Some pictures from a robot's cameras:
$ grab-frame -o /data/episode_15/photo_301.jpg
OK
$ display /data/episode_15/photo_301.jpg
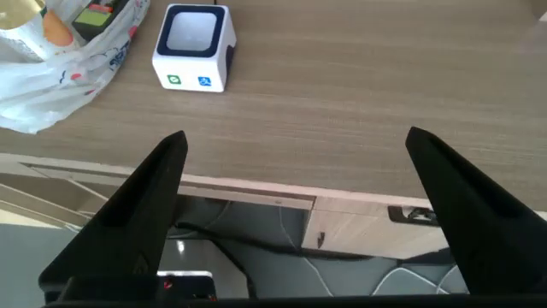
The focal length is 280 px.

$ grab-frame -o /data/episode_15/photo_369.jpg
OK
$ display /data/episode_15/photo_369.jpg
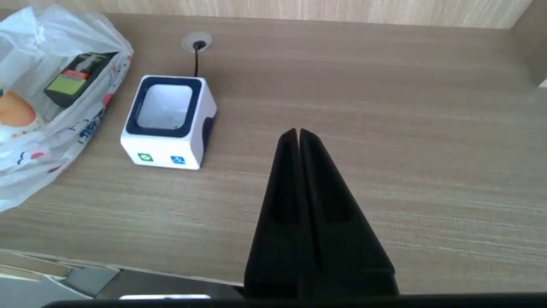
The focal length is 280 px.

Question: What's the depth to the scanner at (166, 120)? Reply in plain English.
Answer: As far as I can tell, the scanner at (166, 120) is 36.3 cm from the camera.

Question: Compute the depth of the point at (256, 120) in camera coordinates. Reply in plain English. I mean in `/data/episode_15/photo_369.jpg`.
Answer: In camera coordinates, the point at (256, 120) has a depth of 43.1 cm.

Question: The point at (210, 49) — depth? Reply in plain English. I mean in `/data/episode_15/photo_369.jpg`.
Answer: The camera depth at the point at (210, 49) is 52.4 cm.

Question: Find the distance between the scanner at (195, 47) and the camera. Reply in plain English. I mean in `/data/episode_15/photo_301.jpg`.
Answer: From the lens, the scanner at (195, 47) is about 39.0 cm away.

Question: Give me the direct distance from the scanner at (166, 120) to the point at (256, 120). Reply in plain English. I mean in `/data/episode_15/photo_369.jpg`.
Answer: The 3D distance between the scanner at (166, 120) and the point at (256, 120) comes to 13.1 cm.

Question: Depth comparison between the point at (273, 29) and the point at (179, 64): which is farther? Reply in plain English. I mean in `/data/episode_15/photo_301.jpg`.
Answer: Depth comparison of the point at (273, 29) and the point at (179, 64): the farther is the point at (273, 29).

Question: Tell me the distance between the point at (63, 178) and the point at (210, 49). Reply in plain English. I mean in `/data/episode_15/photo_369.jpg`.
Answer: From the point at (63, 178) to the point at (210, 49) it is 32.0 cm.

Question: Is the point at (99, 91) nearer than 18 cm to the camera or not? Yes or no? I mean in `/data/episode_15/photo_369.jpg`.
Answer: no

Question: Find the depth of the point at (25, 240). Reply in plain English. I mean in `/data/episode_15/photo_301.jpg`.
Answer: The point at (25, 240) has a depth from the camera of 100.8 cm.

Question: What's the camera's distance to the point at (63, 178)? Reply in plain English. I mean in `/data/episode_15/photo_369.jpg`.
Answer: From where the picture was taken, the point at (63, 178) is about 38.4 cm away.

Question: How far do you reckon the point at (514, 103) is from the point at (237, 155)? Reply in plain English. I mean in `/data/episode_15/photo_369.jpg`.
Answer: In the real scene, the point at (514, 103) and the point at (237, 155) are separated by 44.2 cm, point to point.

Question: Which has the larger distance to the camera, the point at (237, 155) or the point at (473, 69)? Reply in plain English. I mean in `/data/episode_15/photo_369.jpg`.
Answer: Of the point at (237, 155) and the point at (473, 69), the one sitting further away is the point at (473, 69).

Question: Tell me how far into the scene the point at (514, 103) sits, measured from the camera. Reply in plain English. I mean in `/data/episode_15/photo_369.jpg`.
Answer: The camera depth at the point at (514, 103) is 43.8 cm.

